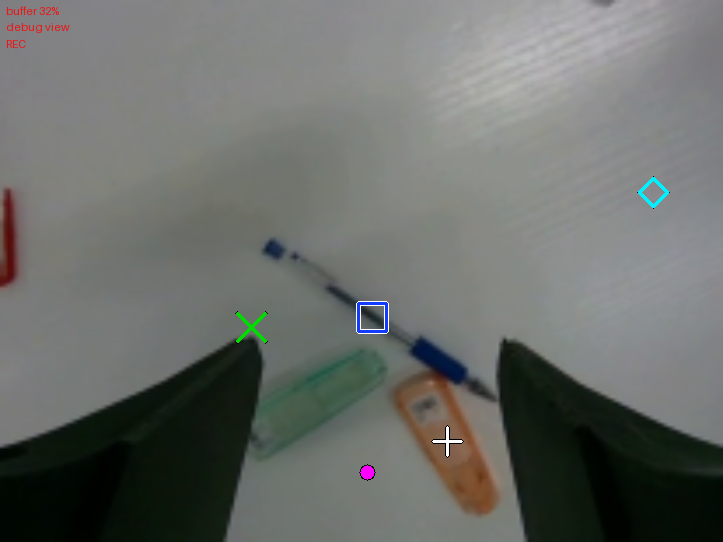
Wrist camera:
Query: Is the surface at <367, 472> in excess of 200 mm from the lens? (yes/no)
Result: yes
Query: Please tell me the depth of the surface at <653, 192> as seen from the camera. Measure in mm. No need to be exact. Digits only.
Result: 241
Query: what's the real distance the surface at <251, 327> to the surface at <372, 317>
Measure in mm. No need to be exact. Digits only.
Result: 60
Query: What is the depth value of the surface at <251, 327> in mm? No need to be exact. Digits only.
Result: 275
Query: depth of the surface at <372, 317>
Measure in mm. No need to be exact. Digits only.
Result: 266
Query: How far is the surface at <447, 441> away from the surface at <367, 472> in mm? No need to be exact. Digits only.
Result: 50
